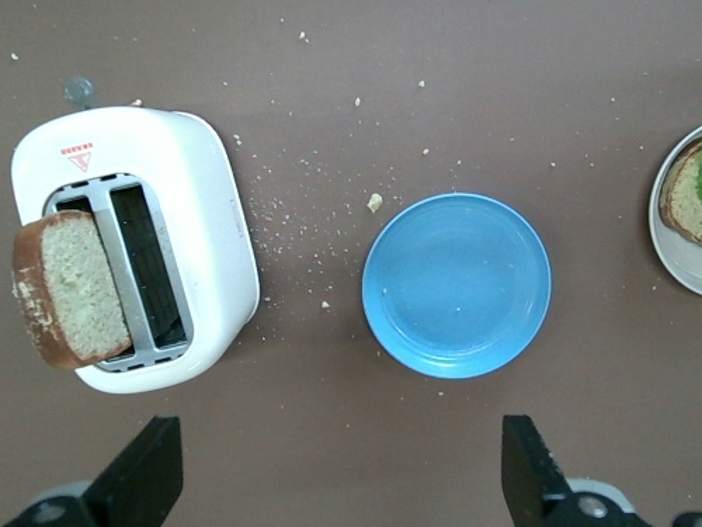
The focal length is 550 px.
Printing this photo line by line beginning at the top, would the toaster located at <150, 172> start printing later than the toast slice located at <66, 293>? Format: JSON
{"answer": "no"}
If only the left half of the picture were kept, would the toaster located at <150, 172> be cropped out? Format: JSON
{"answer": "no"}
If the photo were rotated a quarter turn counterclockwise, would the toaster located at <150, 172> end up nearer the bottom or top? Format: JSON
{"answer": "bottom"}
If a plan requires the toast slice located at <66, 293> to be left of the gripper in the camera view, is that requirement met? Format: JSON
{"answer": "yes"}
